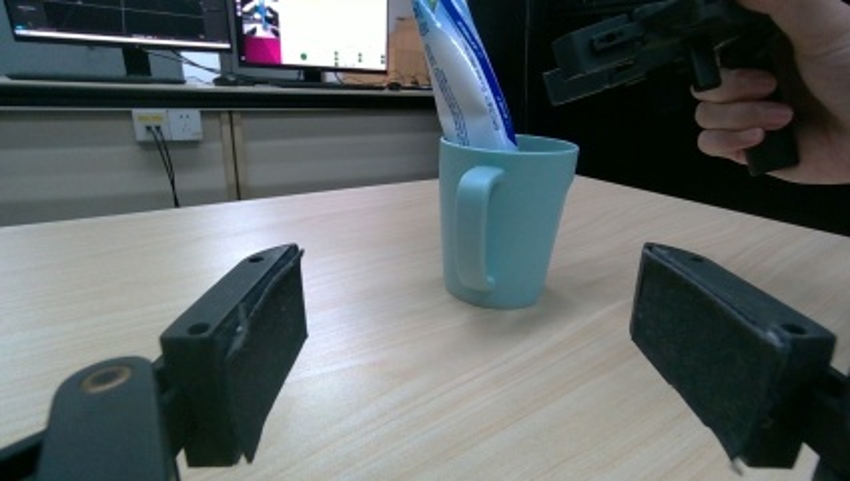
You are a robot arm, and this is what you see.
Operator: How must the toothpaste tube at x=474, y=113 translate in the camera frame (left/right, up/down, forward/back) to arrive where the mug at x=504, y=187 is? Give it in centimeters. No need to be exact. Count right and down and forward as positive.
Robot: (1, 5, -2)
Operator: Would the mug be narrow enough to fit between fingers spread 20 cm apart?
Robot: Yes.
